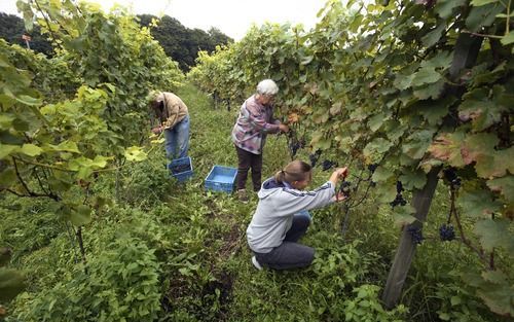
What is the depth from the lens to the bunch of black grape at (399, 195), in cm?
194.2
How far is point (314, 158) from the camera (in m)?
3.205
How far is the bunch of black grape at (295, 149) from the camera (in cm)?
387.7
